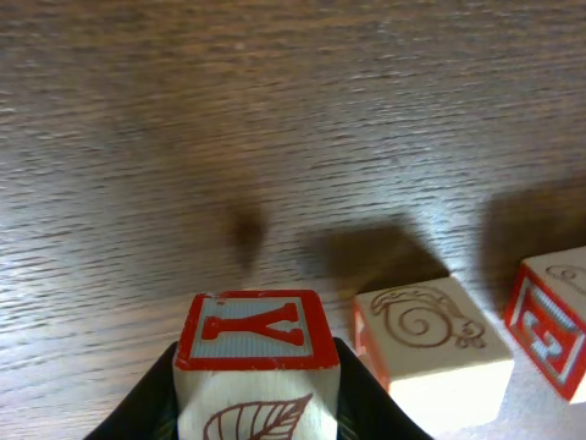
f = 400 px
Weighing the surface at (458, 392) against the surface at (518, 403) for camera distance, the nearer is the surface at (458, 392).
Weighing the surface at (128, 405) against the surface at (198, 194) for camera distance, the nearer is the surface at (128, 405).
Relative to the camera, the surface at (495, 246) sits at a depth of 12.0 cm.
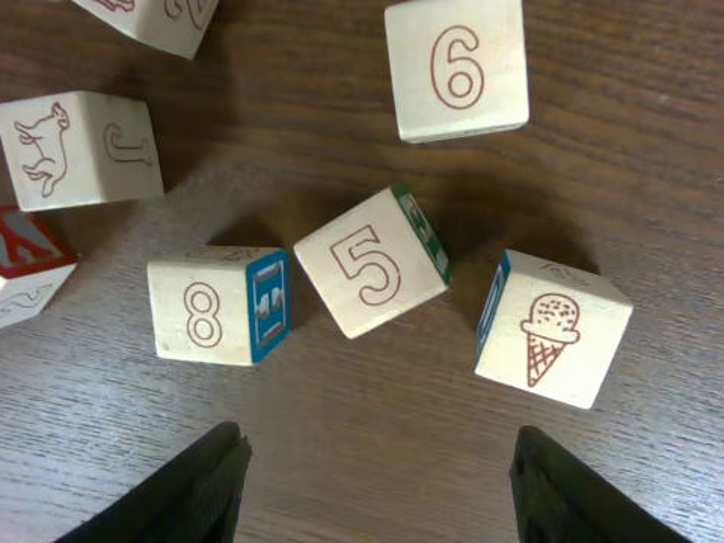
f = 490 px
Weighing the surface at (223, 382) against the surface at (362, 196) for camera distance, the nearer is the surface at (362, 196).
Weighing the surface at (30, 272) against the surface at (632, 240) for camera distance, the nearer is the surface at (632, 240).
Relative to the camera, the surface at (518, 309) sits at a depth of 11.9 cm.
